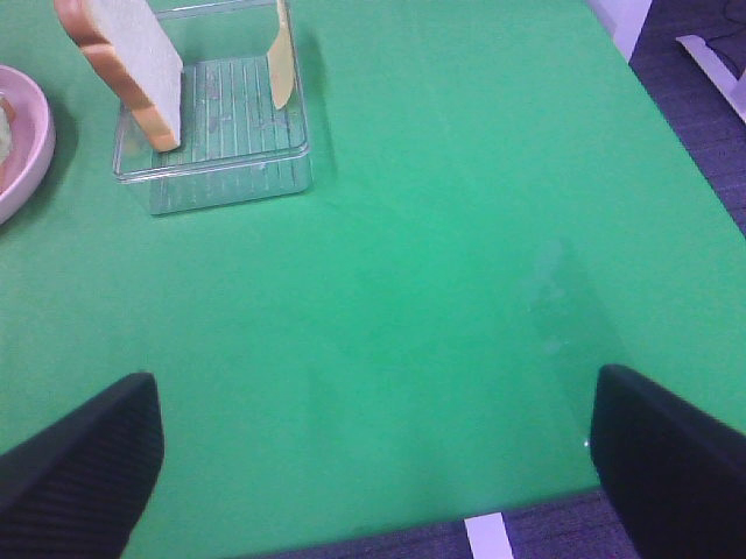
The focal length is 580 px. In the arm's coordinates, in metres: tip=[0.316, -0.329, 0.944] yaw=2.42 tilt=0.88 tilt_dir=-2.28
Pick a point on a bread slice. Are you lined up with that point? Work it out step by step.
Bread slice: at (118, 34)
Spot straight below the gripper: (370, 517)
Offset right in the image: about -0.166 m
Offset up in the image: about 0.292 m
Image right, in the arm's axes = (cos(yaw), sin(yaw)) = (cos(2.42), sin(2.42)) = (-0.751, 0.661)
Image up, in the arm's axes = (-sin(yaw), cos(yaw)) = (-0.661, -0.751)
Move = offset right * image right + offset up * image up = -0.166 * (-0.751, 0.661) + 0.292 * (-0.661, -0.751) = (-0.068, -0.329) m
Target = tip + move = (0.316, -0.329) + (-0.068, -0.329) = (0.248, -0.658) m
Distance to move = sqrt((-0.068)^2 + (-0.329)^2) = 0.336 m
Lined up (within 0.02 m)? 0.336 >= 0.02, so no
